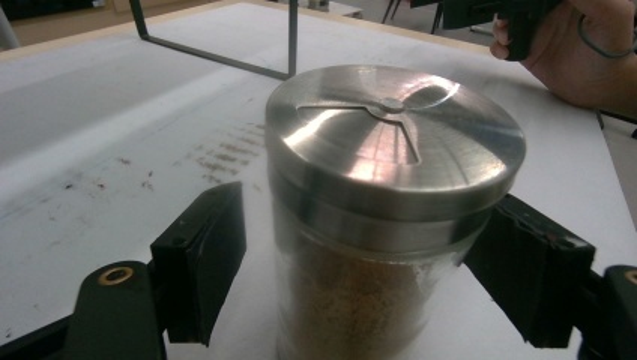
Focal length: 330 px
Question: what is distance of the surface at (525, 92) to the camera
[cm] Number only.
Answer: 33.3

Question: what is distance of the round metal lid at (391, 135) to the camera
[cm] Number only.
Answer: 5.6

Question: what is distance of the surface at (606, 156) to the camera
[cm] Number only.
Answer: 25.0

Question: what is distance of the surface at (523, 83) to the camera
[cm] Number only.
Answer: 34.9

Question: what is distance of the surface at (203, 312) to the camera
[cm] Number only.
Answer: 7.0

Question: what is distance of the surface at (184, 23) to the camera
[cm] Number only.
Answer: 42.5

